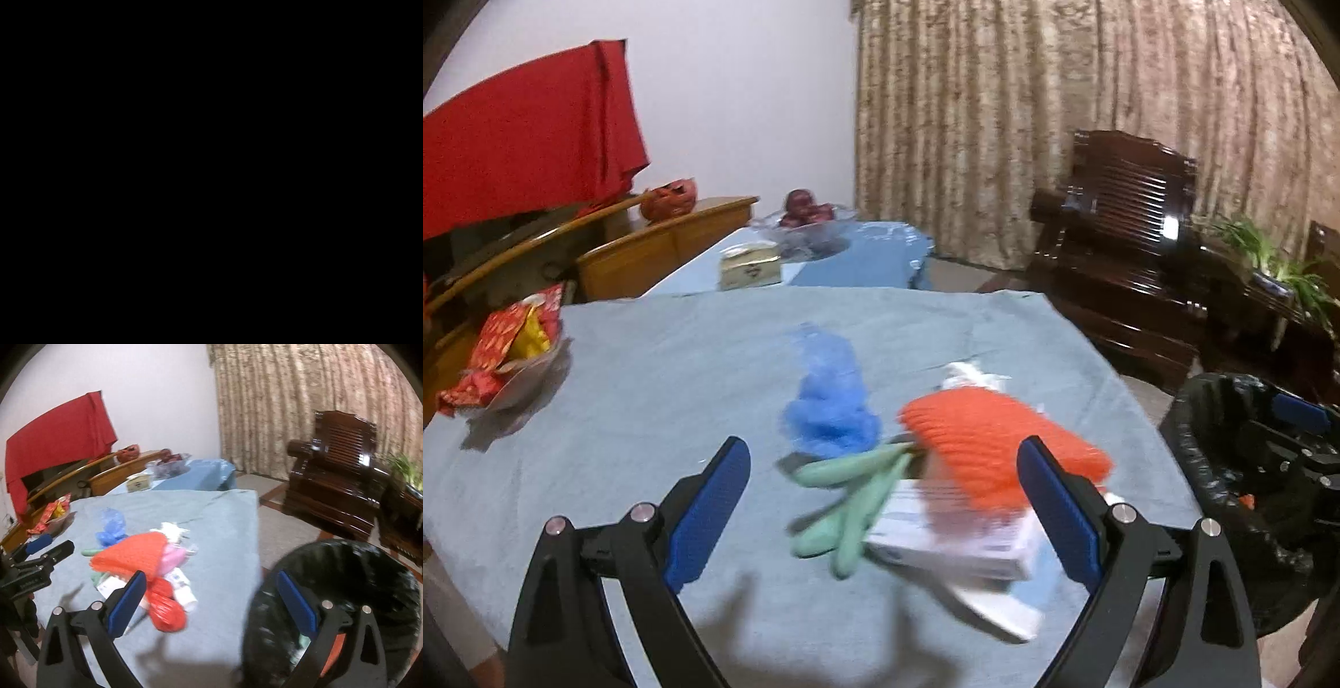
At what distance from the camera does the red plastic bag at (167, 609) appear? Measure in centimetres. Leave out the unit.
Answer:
18.6
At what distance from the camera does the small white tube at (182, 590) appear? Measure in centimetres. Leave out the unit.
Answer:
23.4
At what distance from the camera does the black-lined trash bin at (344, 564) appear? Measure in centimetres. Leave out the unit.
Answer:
24.9
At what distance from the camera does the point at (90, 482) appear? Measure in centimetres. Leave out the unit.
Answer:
108.3
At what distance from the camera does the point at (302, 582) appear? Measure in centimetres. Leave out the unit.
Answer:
25.3
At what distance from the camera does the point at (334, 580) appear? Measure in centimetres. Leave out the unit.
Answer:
26.1
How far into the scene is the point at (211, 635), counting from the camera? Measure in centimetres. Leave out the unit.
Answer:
18.1
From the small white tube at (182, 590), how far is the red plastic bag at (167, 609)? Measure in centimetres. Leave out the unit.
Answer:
5.0
